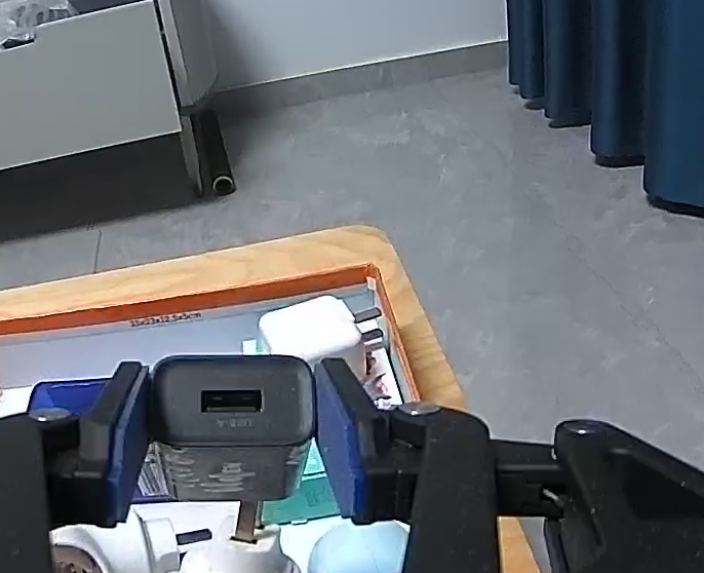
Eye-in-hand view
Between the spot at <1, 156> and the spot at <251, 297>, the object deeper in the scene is the spot at <1, 156>.
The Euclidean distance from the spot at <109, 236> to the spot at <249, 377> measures 130 centimeters.
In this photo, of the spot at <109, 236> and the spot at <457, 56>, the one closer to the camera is the spot at <109, 236>.
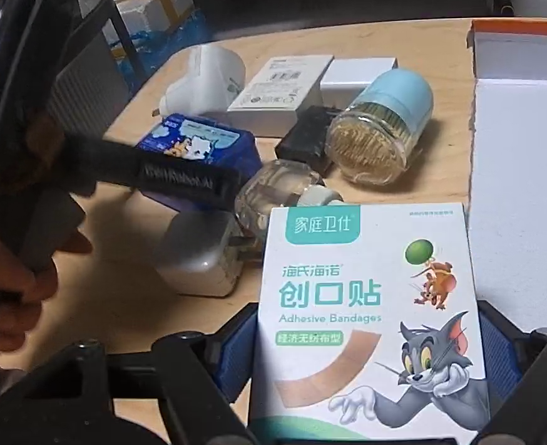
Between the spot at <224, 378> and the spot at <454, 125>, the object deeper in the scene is the spot at <454, 125>.
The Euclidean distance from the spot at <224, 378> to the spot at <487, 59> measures 29 centimeters.
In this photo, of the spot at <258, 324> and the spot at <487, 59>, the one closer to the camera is the spot at <258, 324>.
